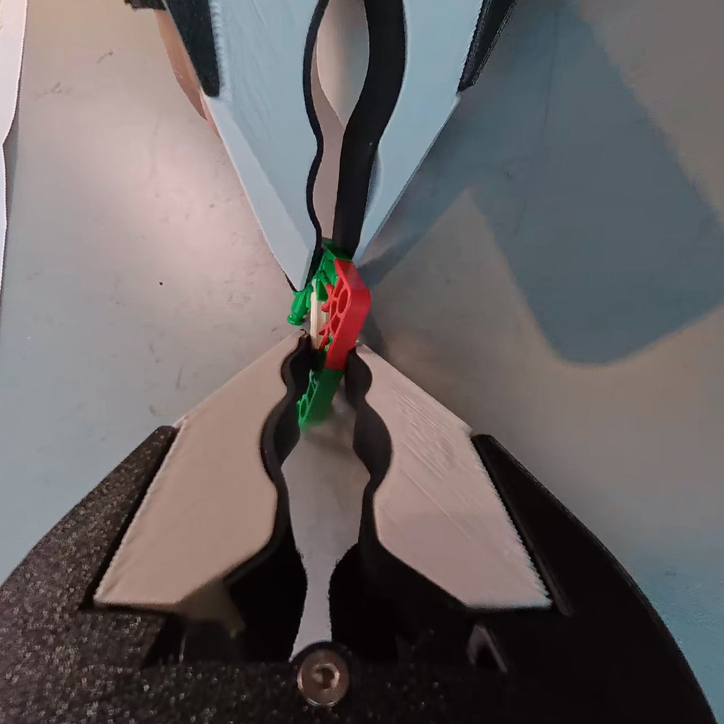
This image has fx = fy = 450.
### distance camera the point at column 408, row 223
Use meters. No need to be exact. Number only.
0.16

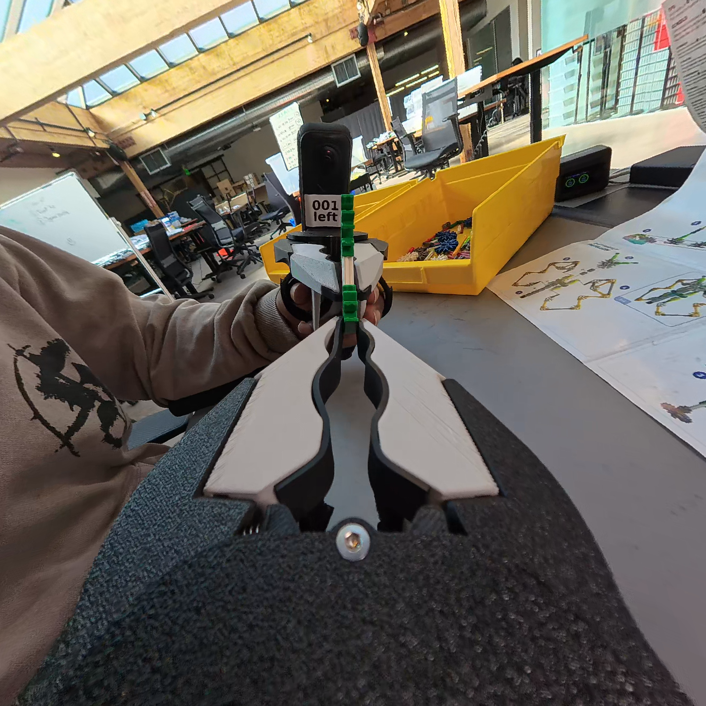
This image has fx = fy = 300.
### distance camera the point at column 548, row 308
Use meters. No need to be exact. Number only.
0.29

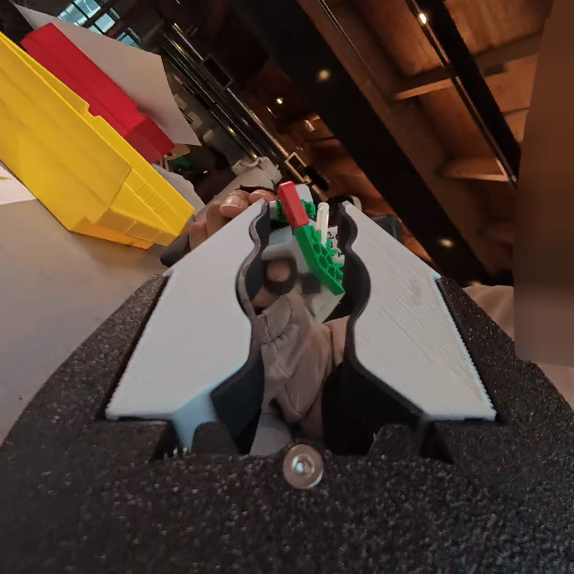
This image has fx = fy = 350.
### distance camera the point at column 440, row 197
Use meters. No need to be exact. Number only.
4.60

